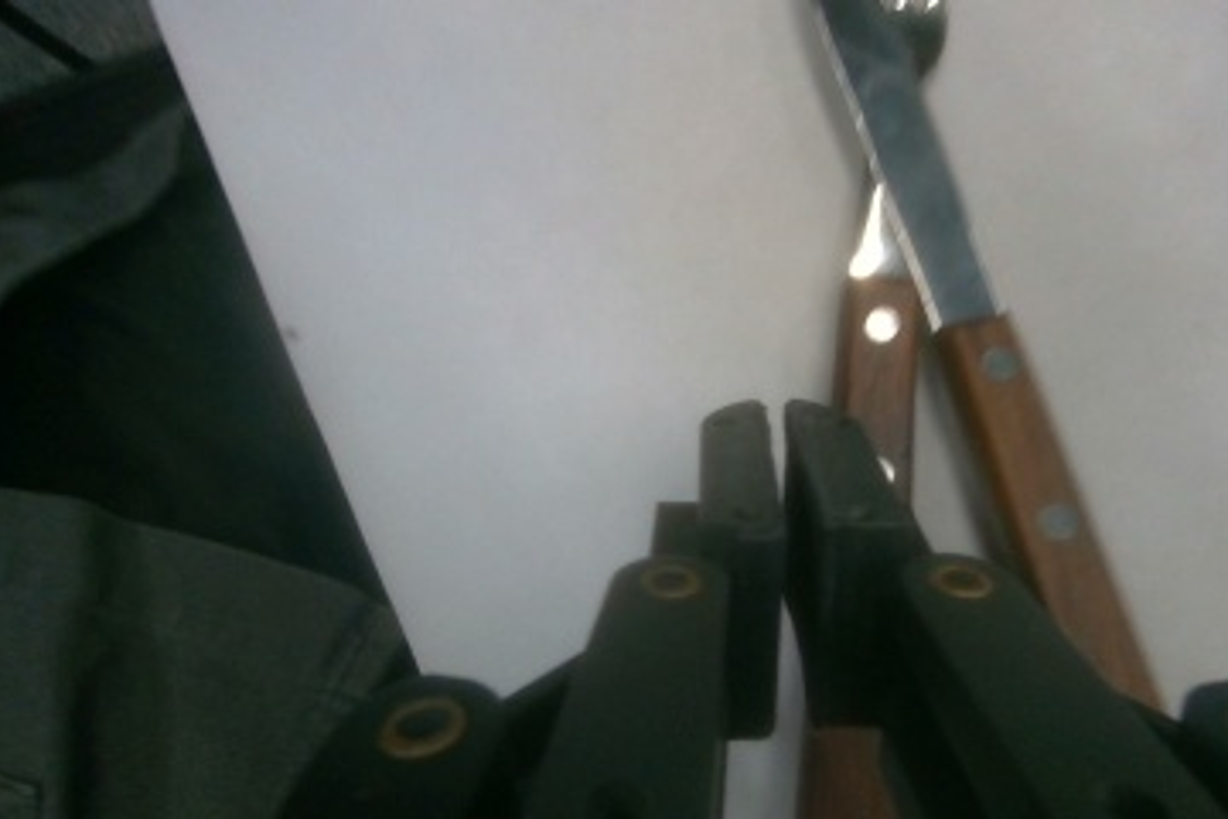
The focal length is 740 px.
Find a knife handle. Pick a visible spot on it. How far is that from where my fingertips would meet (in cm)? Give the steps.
Where the fingertips would meet: pixel (767, 453), depth ≈ 11.2 cm
Knife handle: pixel (1052, 544), depth ≈ 9.5 cm
Forward = object depth − fingertip depth = 9.5 − 11.2 = -1.7 cm
Right of the fingertips ≈ 3.5 cm
Down from the fingertips ≈ 1.1 cm
Total distance = √(forward² + right² + down²) = √((-1.7)² + 3.5² + 1.1²) = 4.0 cm
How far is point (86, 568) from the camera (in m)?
0.18
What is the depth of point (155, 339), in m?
0.21
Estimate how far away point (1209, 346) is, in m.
0.14
